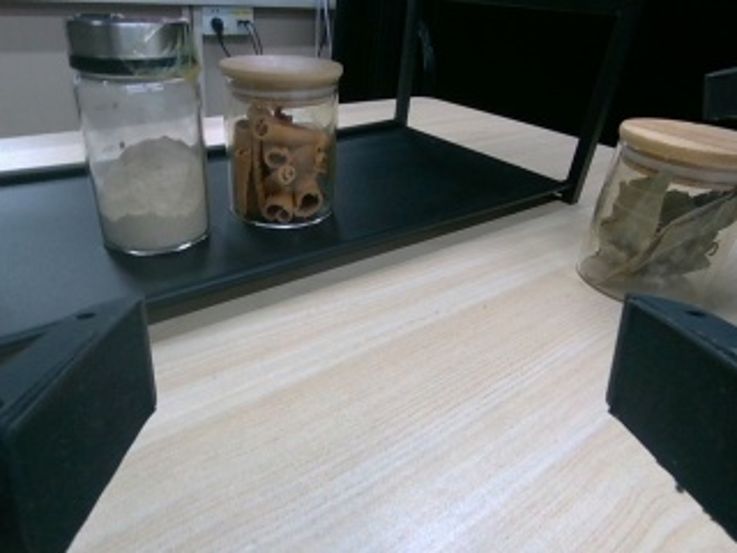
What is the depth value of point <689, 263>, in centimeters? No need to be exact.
27 centimeters
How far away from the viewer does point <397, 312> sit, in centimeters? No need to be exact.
26 centimeters
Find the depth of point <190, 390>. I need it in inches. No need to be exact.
8 inches
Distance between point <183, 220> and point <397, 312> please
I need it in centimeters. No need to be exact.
13 centimeters
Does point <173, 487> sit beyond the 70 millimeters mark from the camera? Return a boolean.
true
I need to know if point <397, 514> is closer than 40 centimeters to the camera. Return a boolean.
true
